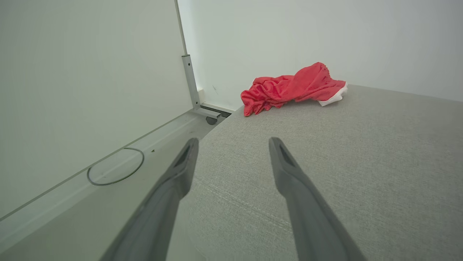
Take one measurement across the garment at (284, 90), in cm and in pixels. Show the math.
Actual span: about 24.0 cm
Edge pixels: (241, 98), (340, 80)
Span in the image = sqrt((340 - 241)^2 + (98 - 80)^2) = 101 px
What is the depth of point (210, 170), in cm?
30.3
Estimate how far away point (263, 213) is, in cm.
22.7
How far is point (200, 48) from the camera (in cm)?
94.3
